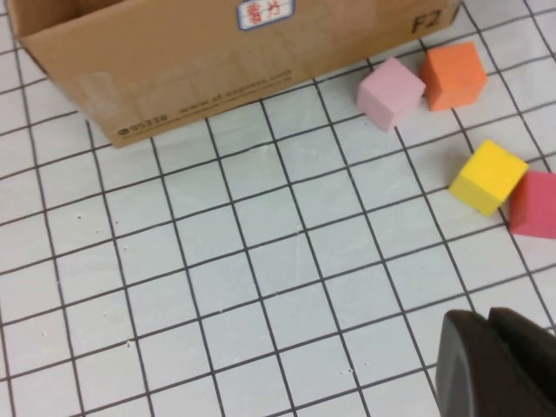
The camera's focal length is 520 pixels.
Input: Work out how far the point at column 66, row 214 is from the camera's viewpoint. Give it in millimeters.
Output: 427 mm
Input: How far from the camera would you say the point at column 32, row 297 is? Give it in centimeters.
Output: 40.8 cm
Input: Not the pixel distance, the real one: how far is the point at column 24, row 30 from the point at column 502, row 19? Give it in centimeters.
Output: 37.6 cm
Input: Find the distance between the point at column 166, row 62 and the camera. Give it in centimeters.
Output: 34.9 cm
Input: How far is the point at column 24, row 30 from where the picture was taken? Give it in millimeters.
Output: 301 mm
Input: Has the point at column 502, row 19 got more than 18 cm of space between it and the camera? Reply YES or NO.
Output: YES
